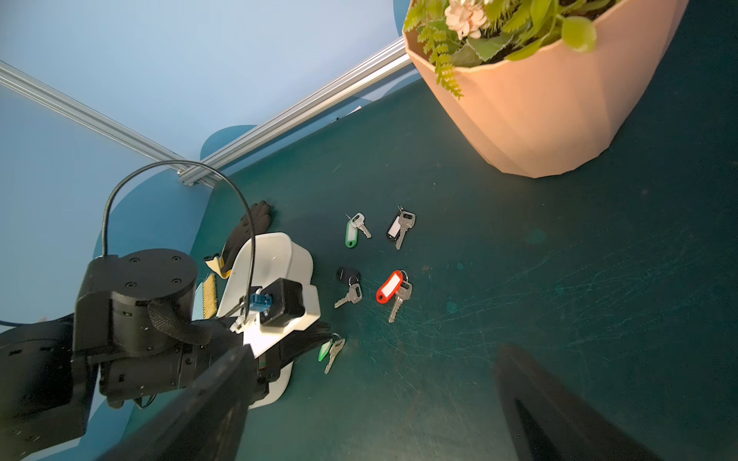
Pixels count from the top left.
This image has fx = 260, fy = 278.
Measured along the approach axis, the fingertips are short of the red-tagged key at [390, 287] by 21.9 cm.
The separation between the fingertips and the black-tagged key at [347, 274] measures 31.8 cm.
The left/right gap between the gripper fingers and the red-tagged key at [390, 287] measures 2.4 cm to the right.
